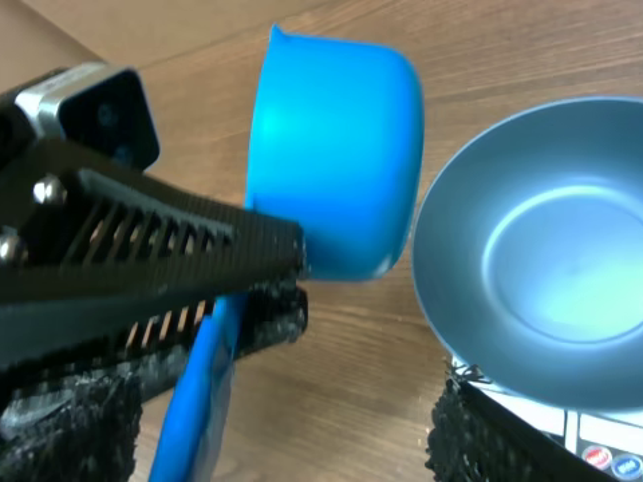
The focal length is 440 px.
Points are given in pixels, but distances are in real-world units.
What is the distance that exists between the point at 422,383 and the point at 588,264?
14.7 centimetres

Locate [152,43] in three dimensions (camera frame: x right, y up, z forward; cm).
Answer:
(-27.1, 31.6, 67.3)

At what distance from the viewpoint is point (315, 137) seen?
115 mm

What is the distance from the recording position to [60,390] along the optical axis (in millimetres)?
102

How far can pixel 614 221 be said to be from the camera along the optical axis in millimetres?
284

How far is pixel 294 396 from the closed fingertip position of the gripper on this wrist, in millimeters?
330

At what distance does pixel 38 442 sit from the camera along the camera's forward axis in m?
0.06

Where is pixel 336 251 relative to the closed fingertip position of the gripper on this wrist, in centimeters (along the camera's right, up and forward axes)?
(1.1, 3.2, 3.1)

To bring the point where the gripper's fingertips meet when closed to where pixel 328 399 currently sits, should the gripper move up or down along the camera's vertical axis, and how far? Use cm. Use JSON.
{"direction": "down", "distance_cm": 10.6}

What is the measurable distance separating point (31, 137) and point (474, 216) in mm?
267

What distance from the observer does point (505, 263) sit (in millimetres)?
306

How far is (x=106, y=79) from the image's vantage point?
0.504ft

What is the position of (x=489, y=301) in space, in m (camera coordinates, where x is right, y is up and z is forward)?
(0.114, -0.042, 0.304)

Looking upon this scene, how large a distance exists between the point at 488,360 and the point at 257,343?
18.5 centimetres

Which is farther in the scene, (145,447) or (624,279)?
(145,447)

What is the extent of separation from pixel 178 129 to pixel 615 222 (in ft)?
1.82

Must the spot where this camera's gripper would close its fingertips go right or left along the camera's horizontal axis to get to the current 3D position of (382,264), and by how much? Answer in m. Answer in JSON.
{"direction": "right", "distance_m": 0.025}

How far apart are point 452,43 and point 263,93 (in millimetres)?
378

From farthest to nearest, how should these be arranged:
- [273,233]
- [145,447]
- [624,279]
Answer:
[145,447]
[624,279]
[273,233]

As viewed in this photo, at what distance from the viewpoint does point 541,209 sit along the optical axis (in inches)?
11.92

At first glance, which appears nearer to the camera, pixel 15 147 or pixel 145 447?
pixel 15 147

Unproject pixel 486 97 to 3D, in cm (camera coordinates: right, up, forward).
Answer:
(14.7, 12.8, 39.5)

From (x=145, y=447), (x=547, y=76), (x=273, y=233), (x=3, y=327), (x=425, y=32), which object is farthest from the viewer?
(x=145, y=447)

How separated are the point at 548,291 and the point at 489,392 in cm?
8.0

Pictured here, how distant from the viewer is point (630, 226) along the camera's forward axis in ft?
0.91

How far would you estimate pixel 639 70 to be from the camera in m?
0.34

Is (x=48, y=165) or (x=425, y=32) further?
(x=425, y=32)
